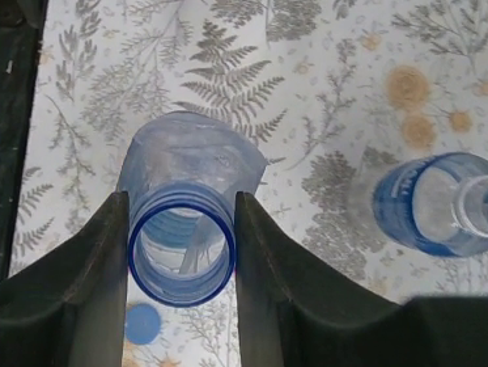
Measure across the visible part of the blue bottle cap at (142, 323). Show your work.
Actual size ≈ 3.5 cm
Endpoints: (142, 303), (142, 344)
Size in the image = 344 - 303 = 41 px
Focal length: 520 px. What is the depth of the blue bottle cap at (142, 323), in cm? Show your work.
Distance from the camera = focal length * actual size / size in the image = 520 * 3.5 / 41 = 44.4 cm
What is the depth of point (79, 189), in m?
0.464
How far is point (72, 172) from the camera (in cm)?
46.5
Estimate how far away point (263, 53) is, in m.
0.469
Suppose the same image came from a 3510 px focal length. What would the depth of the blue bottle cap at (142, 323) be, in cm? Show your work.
Distance from the camera = focal length * actual size / size in the image = 3510 * 3.5 / 41 = 299.6 cm
